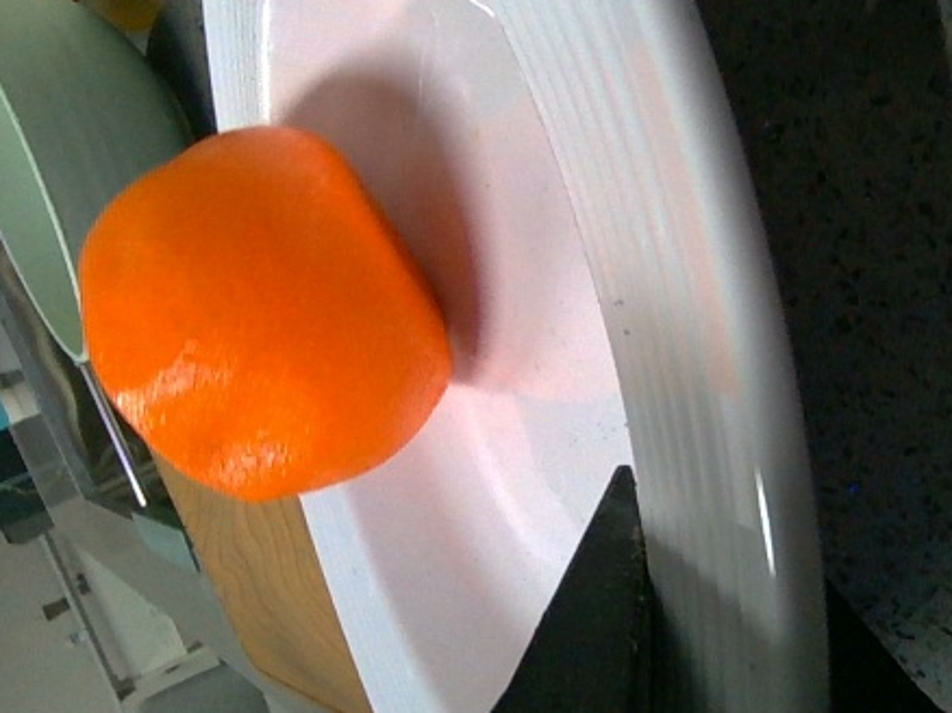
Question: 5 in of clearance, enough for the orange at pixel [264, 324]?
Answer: yes

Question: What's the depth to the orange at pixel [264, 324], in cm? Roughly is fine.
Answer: approx. 14 cm

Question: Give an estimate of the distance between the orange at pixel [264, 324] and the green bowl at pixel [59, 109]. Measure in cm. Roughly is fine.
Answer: approx. 20 cm

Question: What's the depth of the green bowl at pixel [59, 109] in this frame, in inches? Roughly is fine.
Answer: approx. 11 in

